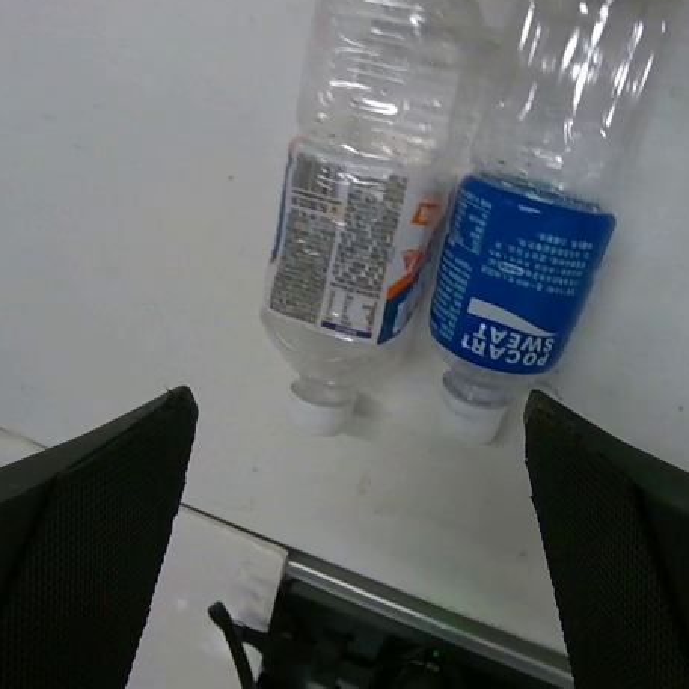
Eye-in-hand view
Sweeping the pale label at (353,237) away from the blue label at (526,290) means moving it which way in the image, right or left? Answer: left
If the blue label at (526,290) got shoved toward the pale label at (353,237), would it move to the right from the camera's view? Answer: no
Suppose the metal rail at (428,621) were placed in the blue label at (526,290)'s spot. Would it appear larger in the camera image than it does now? Answer: yes
If a fog effect that thickens with distance were added to this image, which of the blue label at (526,290) or the metal rail at (428,621) would look more washed out? Answer: the metal rail
